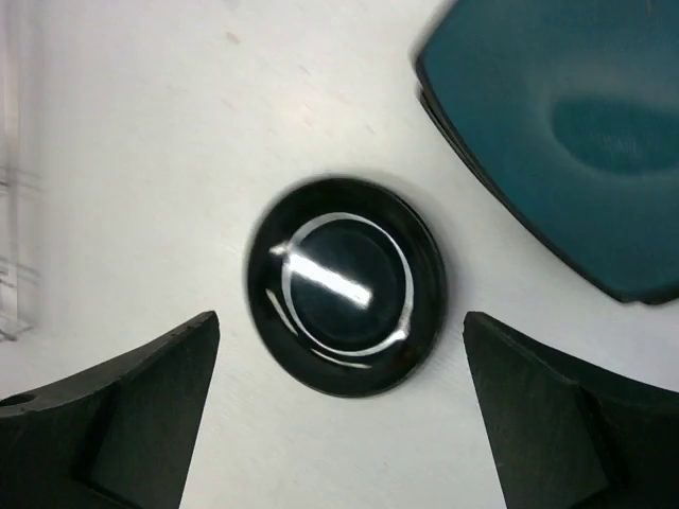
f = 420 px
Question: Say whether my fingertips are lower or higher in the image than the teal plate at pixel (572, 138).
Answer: lower

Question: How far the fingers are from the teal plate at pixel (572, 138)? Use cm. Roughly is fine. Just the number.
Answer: 15

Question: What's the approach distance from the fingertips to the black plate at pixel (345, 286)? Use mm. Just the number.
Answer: 94

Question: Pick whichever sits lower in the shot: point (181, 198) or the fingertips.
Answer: the fingertips

